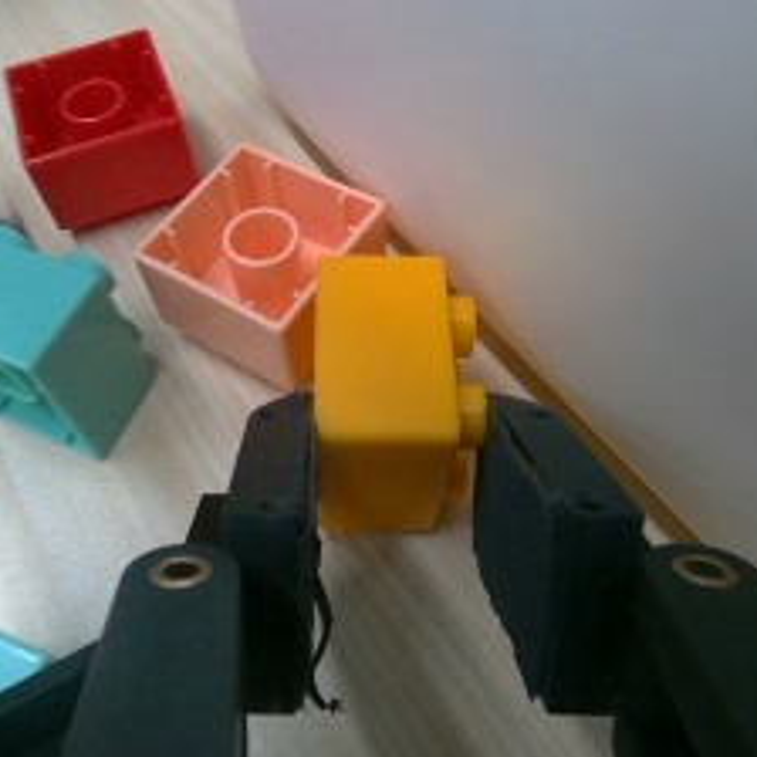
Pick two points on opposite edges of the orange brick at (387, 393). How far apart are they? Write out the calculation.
True size ≈ 2.1 cm
Opposite edges: (312, 393), (484, 393)
Apparent size = 484 - 312 = 172 px
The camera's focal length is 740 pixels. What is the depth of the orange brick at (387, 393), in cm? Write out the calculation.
Distance from the camera = focal length × true size / apparent size = 740 × 2.1 / 172 = 9.0 cm
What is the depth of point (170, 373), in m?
0.140
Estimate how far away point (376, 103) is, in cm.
11.7
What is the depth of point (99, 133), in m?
0.147
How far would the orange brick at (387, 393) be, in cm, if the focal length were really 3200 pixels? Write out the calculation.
Distance from the camera = focal length × true size / apparent size = 3200 × 2.1 / 172 = 39.1 cm
